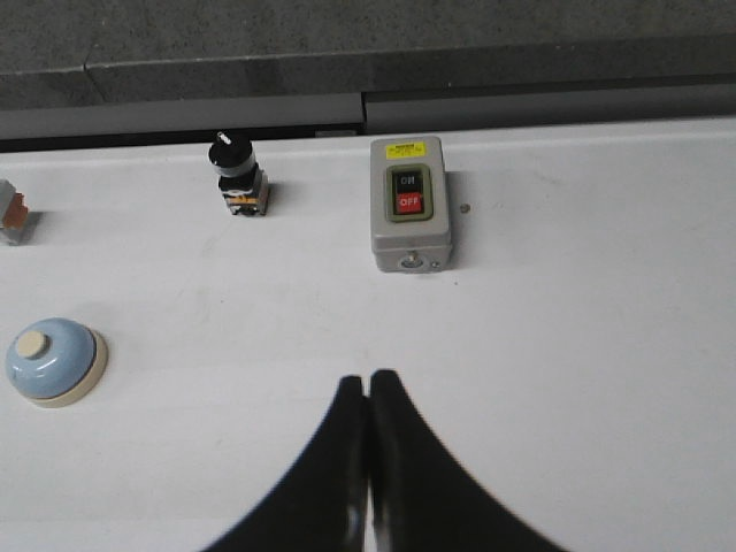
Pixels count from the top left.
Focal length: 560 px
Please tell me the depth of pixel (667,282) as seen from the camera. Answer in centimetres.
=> ~41.7 centimetres
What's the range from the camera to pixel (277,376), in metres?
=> ~0.402 metres
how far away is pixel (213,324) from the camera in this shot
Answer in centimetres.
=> ~43.0 centimetres
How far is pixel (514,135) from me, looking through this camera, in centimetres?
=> ~51.0 centimetres
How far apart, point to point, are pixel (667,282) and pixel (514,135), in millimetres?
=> ~181 millimetres
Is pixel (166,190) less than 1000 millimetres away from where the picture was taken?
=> yes
